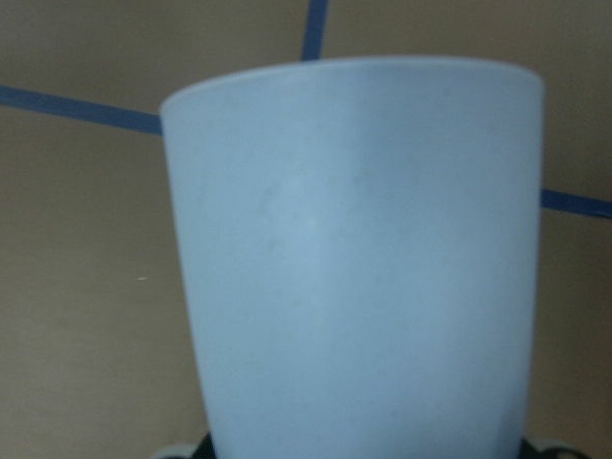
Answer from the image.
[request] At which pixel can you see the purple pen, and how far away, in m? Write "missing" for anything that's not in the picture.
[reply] missing
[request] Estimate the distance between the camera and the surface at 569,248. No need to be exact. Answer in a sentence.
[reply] The distance between the lens and the surface at 569,248 is 0.25 m.
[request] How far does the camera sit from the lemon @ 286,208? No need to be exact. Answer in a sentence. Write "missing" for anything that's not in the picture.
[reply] missing
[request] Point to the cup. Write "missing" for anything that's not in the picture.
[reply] 354,265
